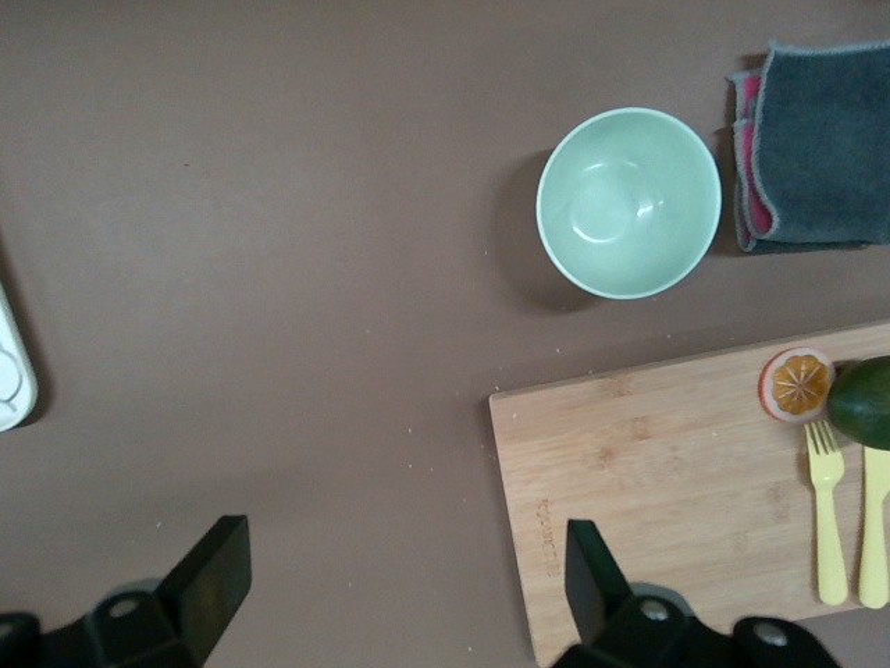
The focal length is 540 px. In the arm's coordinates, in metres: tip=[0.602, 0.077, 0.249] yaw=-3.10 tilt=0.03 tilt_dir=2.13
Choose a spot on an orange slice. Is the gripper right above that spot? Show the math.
Orange slice: at (798, 376)
Where the gripper would land: (427, 369)
Error right in the picture ≈ 0.279 m
Error up in the picture ≈ -0.008 m
Picture right, in the arm's axes = (cos(yaw), sin(yaw)) = (cos(-3.10), sin(-3.10)) = (-0.999, -0.042)
Picture up, in the arm's axes = (-sin(yaw), cos(yaw)) = (0.042, -0.999)
Move = error right · picture right + error up · picture up = 0.279 · (-0.999, -0.042) + (-0.008) · (0.042, -0.999) = (-0.279, -0.004) m
Target = tip + move = (0.602, 0.077) + (-0.279, -0.004) = (0.323, 0.073) m
Distance to move = √((-0.279)² + (-0.004)²) = 0.279 m
Lined up (within 0.02 m)? 0.279 ≥ 0.02, so no
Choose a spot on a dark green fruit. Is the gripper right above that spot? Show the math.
Dark green fruit: at (860, 390)
Where the gripper would land: (427, 369)
Error right in the picture ≈ 0.298 m
Error up in the picture ≈ -0.009 m
Picture right, in the arm's axes = (cos(yaw), sin(yaw)) = (cos(-3.10), sin(-3.10)) = (-0.999, -0.042)
Picture up, in the arm's axes = (-sin(yaw), cos(yaw)) = (0.042, -0.999)
Move = error right · picture right + error up · picture up = 0.298 · (-0.999, -0.042) + (-0.009) · (0.042, -0.999) = (-0.298, -0.004) m
Target = tip + move = (0.602, 0.077) + (-0.298, -0.004) = (0.304, 0.073) m
Distance to move = √((-0.298)² + (-0.004)²) = 0.298 m
Lined up (within 0.02 m)? 0.298 ≥ 0.02, so no
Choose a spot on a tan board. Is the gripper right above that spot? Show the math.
Tan board: at (665, 452)
Where the gripper would land: (427, 369)
Error right in the picture ≈ 0.182 m
Error up in the picture ≈ -0.067 m
Picture right, in the arm's axes = (cos(yaw), sin(yaw)) = (cos(-3.10), sin(-3.10)) = (-0.999, -0.042)
Picture up, in the arm's axes = (-sin(yaw), cos(yaw)) = (0.042, -0.999)
Move = error right · picture right + error up · picture up = 0.182 · (-0.999, -0.042) + (-0.067) · (0.042, -0.999) = (-0.185, 0.059) m
Target = tip + move = (0.602, 0.077) + (-0.185, 0.059) = (0.417, 0.136) m
Distance to move = √((-0.185)² + 0.059²) = 0.194 m
Lined up (within 0.02 m)? 0.194 ≥ 0.02, so no
